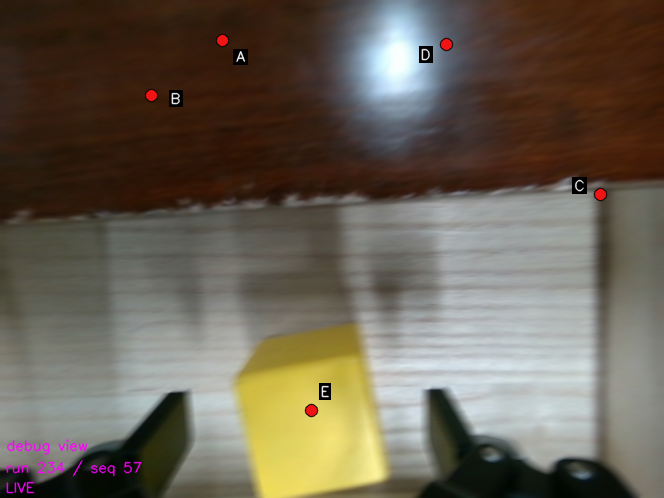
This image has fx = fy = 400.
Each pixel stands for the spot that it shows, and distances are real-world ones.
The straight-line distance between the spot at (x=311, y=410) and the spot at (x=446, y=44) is 123 mm.
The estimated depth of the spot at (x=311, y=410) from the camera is 144 mm.
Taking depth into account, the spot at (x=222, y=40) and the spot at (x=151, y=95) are 23 mm apart.
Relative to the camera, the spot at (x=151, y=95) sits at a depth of 102 mm.
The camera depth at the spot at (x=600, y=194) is 183 mm.
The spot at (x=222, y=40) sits 101 mm from the camera.
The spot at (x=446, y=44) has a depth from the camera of 99 mm.
